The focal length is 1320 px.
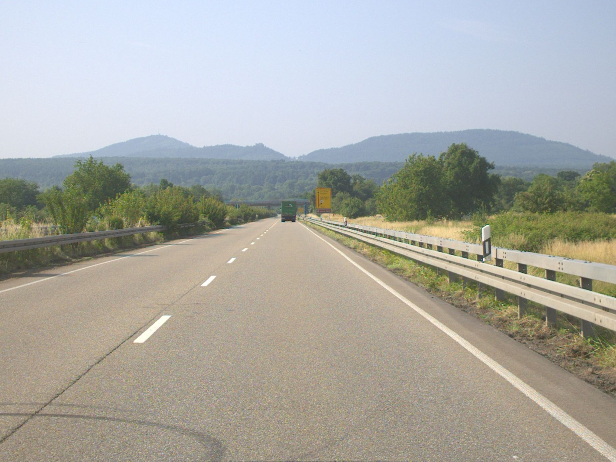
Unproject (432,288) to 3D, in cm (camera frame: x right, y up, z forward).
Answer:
(245, -112, 2609)

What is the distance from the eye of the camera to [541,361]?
44.0 feet

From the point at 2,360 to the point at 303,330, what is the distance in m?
4.64

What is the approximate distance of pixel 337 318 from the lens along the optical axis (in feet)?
61.6

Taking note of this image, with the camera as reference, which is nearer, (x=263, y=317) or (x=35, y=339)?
(x=35, y=339)

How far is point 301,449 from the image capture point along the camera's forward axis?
851cm

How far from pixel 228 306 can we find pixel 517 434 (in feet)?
39.2

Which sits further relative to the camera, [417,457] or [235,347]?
[235,347]

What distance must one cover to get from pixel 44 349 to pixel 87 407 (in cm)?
433

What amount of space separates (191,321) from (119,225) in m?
34.2

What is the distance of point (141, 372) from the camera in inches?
483

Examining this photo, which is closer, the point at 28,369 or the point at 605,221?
the point at 28,369

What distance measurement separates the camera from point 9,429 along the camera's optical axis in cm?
915

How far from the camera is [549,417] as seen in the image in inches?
386

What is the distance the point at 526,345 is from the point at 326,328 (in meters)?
3.12

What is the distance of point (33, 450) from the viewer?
27.6ft

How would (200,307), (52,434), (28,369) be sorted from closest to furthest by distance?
(52,434)
(28,369)
(200,307)

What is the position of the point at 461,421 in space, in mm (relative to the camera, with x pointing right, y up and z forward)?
(1115, -1377, 9624)

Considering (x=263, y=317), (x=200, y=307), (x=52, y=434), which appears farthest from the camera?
(x=200, y=307)

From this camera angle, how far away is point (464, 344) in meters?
15.0

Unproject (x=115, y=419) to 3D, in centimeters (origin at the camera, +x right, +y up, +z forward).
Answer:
(-142, -137, 969)

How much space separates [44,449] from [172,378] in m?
3.62

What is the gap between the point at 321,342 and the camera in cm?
1524
